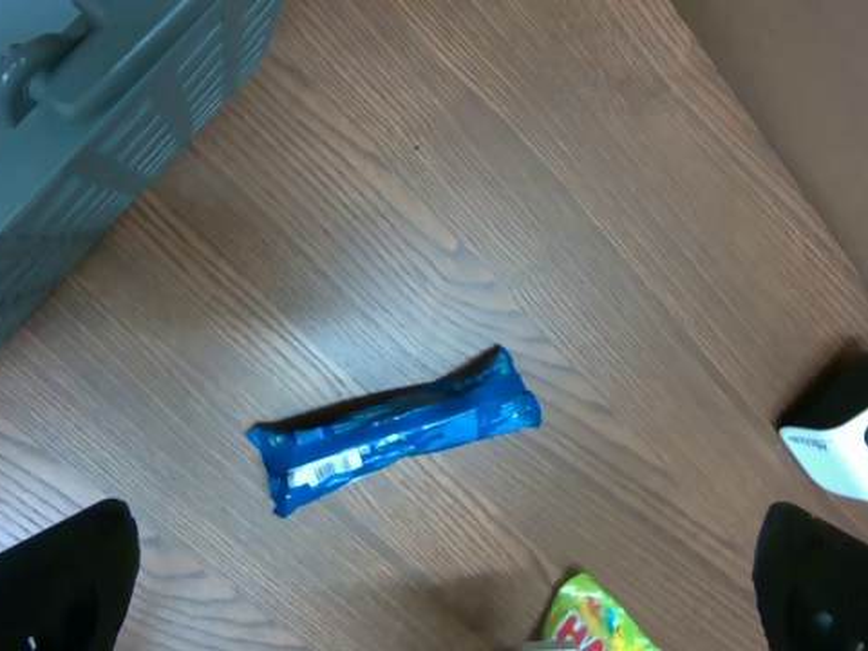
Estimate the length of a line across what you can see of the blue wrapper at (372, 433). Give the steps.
Actual size ≈ 18.0 cm
Endpoints: (268, 471), (520, 381)
Apparent size = √((520 − 268)² + (471 − 381)²) = 268 px
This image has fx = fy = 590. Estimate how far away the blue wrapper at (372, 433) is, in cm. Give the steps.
Distance from the camera = focal length × actual size / apparent size = 590 × 18.0 / 268 = 39.6 cm
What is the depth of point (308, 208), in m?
0.391
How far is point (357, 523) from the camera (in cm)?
42.1
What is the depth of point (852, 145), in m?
0.441
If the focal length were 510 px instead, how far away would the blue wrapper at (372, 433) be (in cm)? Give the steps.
Distance from the camera = focal length × actual size / apparent size = 510 × 18.0 / 268 = 34.3 cm
